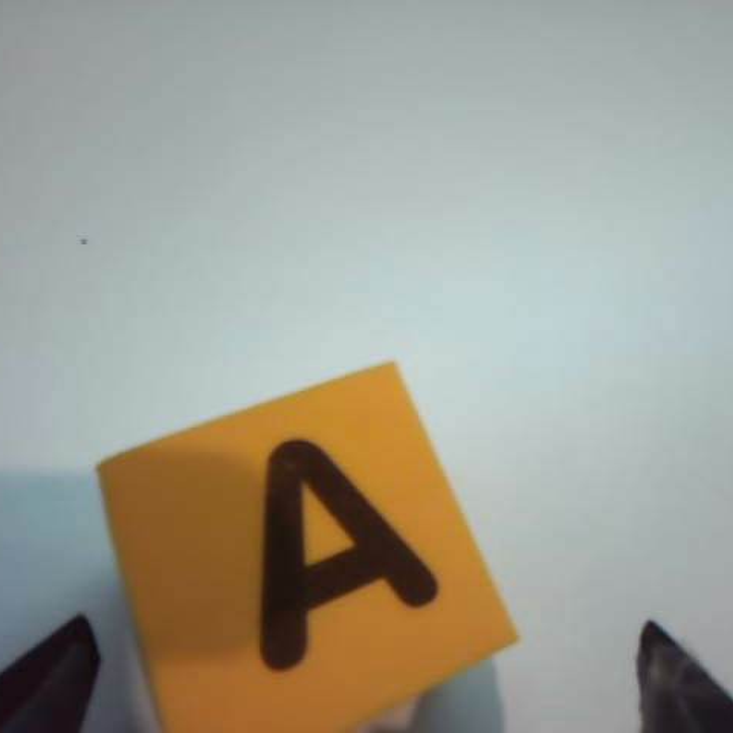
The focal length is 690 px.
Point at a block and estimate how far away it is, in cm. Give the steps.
Location: (307, 581)
Endpoints: (137, 625), (461, 511)
Size in the image = √((461 - 137)² + (625 - 511)²) = 343 px
Real size ≈ 4.8 cm
Depth = focal length · real size / size in the image = 690 · 4.8 / 343 = 9.7 cm
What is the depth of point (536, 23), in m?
0.24
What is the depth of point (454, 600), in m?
0.10
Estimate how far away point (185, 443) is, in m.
0.10
